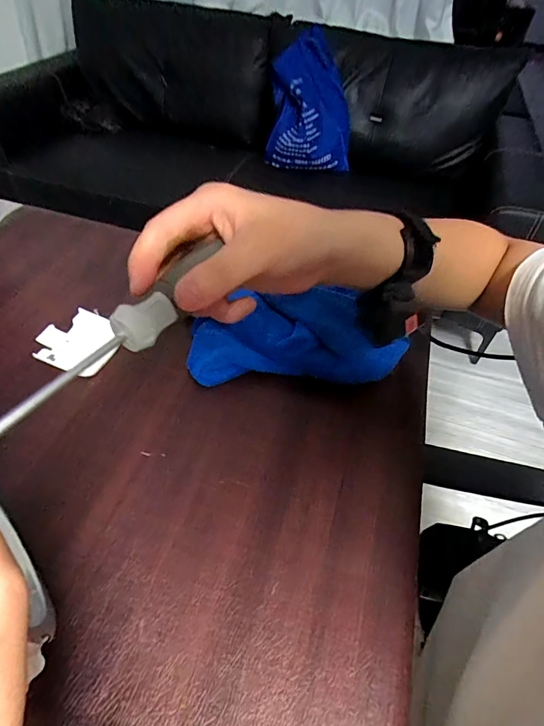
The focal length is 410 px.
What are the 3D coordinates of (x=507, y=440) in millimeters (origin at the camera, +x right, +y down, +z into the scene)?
(749, 247, 1316)

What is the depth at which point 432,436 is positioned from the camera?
4.381ft

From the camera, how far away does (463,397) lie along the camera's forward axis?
1.396m

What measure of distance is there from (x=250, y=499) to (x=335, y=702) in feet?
0.460

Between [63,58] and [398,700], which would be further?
[63,58]

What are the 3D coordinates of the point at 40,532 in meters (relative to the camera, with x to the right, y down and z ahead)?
(-0.174, 0.128, 0.312)

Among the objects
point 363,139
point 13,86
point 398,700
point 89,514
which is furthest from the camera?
point 13,86

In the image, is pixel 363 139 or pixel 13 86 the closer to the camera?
pixel 363 139

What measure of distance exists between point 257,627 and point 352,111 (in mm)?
1433

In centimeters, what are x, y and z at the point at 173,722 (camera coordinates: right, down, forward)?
(-5.8, 21.2, 24.3)

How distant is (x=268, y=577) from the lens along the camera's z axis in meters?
0.299

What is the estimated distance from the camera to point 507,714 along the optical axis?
21.7 centimetres

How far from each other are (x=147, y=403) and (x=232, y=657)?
22.4 centimetres

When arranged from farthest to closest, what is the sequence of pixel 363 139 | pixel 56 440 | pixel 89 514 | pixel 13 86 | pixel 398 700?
pixel 13 86, pixel 363 139, pixel 56 440, pixel 89 514, pixel 398 700

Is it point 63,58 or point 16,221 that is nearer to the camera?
point 16,221

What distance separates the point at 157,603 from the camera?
28.3 centimetres

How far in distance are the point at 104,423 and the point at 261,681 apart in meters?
0.241

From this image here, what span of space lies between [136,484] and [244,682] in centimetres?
16.1

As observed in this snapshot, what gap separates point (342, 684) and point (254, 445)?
0.594 feet

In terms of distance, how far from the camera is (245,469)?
356 mm

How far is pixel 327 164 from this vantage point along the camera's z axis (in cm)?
145.2

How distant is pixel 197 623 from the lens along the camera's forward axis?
27.6 cm

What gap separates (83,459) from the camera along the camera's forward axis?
1.168 feet
